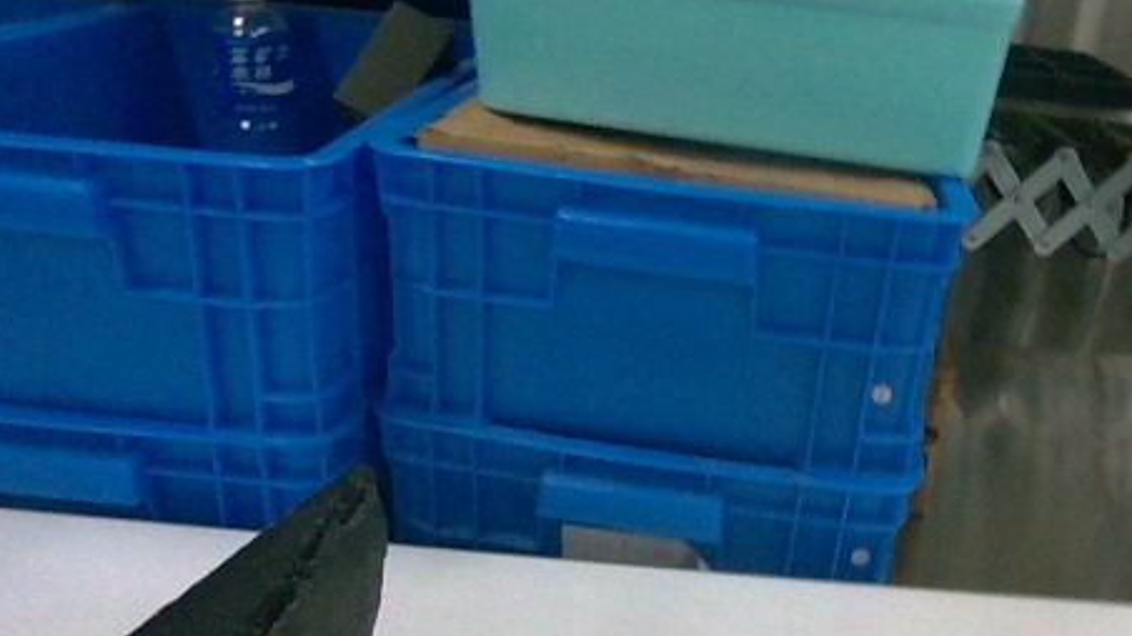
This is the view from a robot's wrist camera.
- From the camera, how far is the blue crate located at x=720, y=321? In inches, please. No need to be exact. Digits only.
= 21
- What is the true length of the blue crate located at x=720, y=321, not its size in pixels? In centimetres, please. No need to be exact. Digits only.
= 29
